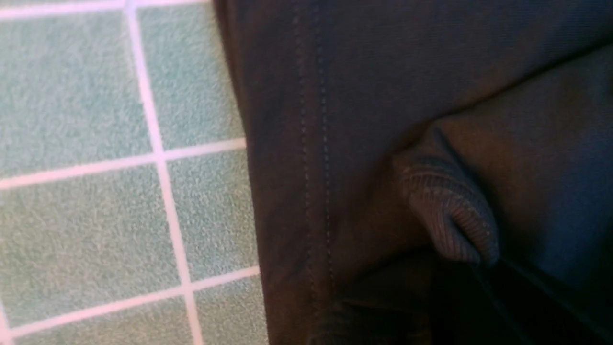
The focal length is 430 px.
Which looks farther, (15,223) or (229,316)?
(229,316)

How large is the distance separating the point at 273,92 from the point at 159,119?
1.27 inches

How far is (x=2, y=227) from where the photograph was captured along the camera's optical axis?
114mm

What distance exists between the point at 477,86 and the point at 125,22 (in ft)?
0.339

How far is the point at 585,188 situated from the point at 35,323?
0.551 feet

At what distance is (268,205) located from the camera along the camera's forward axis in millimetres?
128

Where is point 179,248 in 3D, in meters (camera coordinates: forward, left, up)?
(0.127, 0.038, -0.021)

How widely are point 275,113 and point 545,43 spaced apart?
0.291 ft

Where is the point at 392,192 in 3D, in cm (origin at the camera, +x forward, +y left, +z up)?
(13.4, -2.6, -0.5)

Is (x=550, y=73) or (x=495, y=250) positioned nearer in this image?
(x=495, y=250)

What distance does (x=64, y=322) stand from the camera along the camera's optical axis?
4.82 inches

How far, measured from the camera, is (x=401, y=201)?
0.135m

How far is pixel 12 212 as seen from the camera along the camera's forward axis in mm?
114

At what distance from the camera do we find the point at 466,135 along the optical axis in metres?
0.131

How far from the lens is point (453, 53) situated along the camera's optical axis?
0.431 ft

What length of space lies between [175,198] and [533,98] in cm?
11.2

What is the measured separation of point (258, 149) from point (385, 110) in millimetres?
40

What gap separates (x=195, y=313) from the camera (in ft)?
0.433

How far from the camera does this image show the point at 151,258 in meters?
0.125

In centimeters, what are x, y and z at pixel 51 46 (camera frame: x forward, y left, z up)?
(11.0, 6.5, 3.3)
